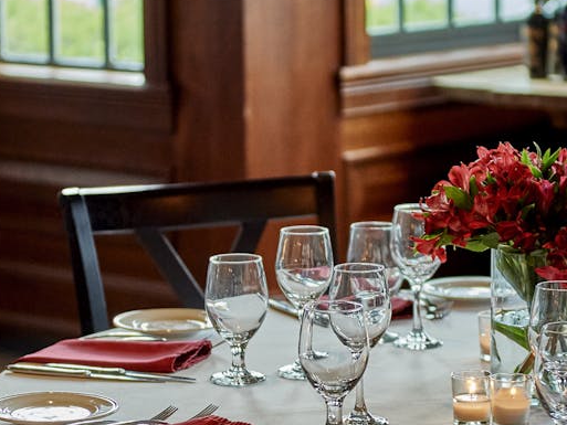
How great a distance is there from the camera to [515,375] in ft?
6.65

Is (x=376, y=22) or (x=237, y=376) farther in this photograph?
(x=376, y=22)

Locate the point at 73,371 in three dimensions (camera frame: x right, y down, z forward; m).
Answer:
(-0.28, 0.21, 2.27)

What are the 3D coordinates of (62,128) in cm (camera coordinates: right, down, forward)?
(-64, -24, 491)

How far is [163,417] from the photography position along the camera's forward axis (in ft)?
6.77

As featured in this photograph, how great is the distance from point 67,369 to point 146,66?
2459mm

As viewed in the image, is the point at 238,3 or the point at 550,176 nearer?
the point at 550,176

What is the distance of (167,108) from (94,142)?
33cm

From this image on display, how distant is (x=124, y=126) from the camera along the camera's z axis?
15.6 ft

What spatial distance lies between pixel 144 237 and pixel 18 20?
91.1 inches

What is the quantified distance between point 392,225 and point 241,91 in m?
2.02

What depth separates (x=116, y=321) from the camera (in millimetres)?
2574

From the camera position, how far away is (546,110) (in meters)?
5.02

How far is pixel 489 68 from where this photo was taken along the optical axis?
5.10 metres

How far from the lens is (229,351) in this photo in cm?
239

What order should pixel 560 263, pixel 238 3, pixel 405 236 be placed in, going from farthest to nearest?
pixel 238 3, pixel 405 236, pixel 560 263

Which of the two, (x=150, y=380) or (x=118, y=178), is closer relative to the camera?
(x=150, y=380)

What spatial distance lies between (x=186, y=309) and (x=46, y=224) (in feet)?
8.10

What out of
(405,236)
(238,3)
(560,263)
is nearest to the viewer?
(560,263)

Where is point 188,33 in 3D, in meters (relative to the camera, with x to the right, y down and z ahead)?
(-0.26, -0.48, 4.54)

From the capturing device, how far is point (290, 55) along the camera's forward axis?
4.51 m

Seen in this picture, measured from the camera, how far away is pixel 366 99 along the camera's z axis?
4679 mm

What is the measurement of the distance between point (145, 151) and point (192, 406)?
2.64 meters
